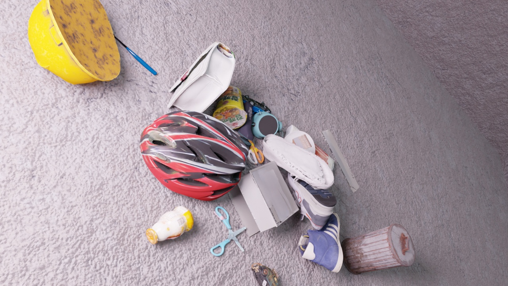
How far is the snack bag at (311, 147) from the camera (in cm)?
130.0
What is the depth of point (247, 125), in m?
1.091
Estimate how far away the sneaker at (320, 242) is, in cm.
112.3
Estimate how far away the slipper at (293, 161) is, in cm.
110.1
